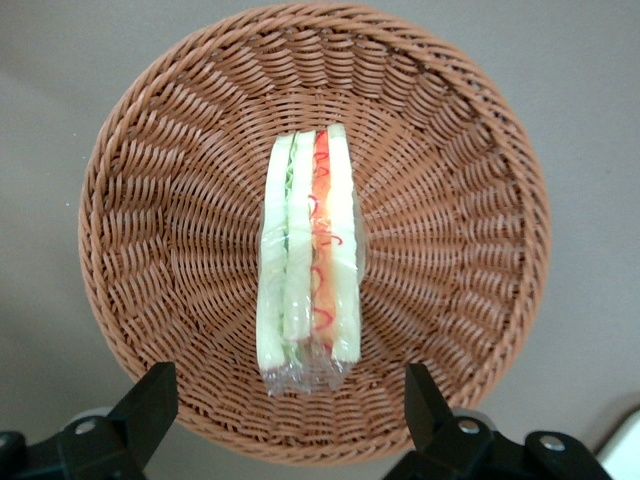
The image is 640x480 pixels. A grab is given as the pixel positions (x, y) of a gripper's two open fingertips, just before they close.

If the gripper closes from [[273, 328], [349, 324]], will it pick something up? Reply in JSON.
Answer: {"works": false, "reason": "too_narrow"}

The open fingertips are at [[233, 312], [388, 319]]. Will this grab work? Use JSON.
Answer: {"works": true}

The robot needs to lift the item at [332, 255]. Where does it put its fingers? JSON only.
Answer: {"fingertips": [[247, 306], [373, 323]]}

